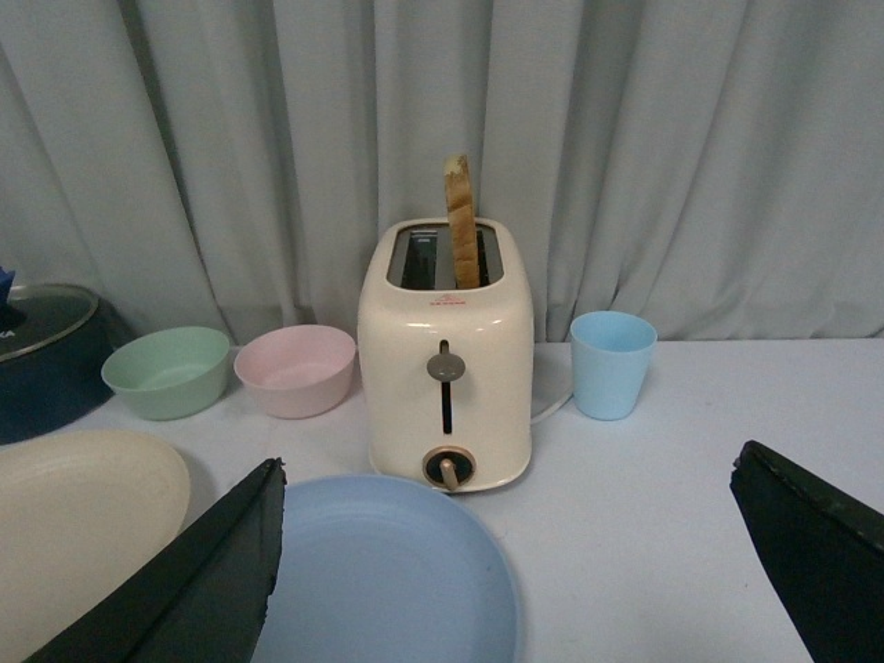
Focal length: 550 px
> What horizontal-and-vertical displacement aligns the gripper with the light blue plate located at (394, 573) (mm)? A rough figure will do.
41 millimetres left; 255 millimetres down
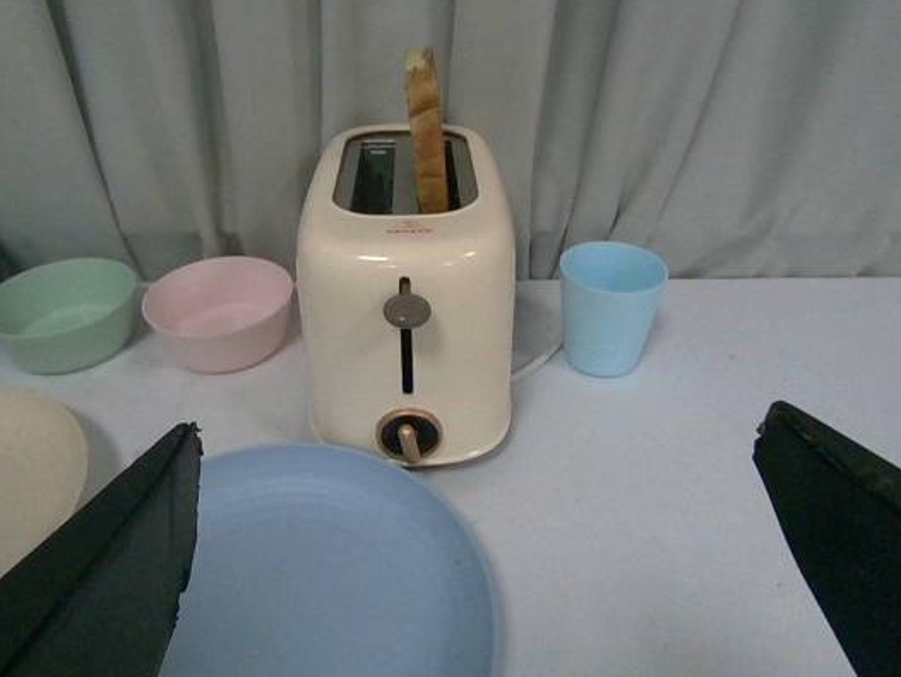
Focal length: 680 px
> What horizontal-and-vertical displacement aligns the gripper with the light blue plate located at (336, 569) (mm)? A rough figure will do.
41 millimetres left; 254 millimetres down
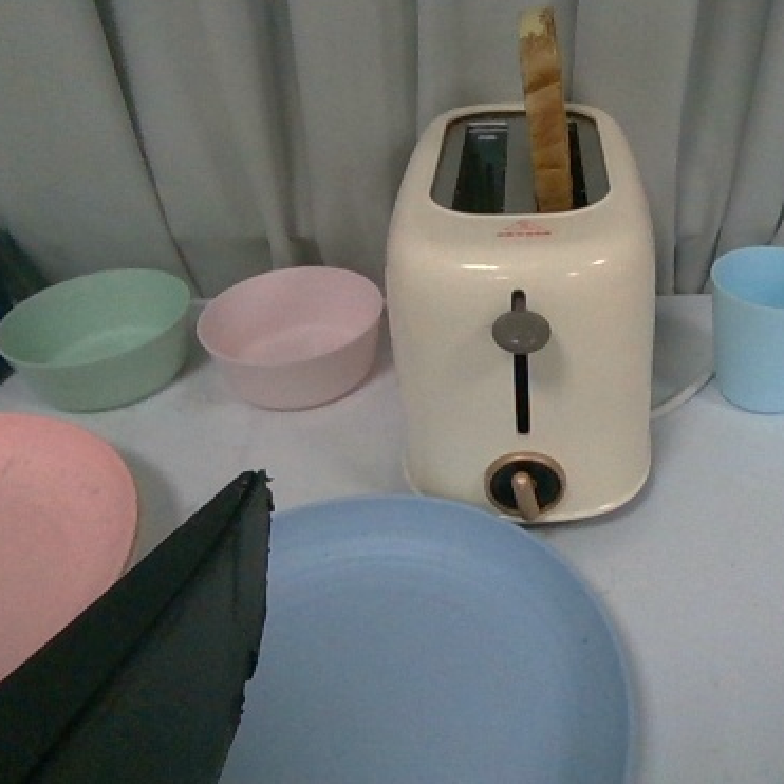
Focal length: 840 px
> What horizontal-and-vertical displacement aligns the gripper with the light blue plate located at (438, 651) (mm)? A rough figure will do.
41 millimetres left; 255 millimetres down
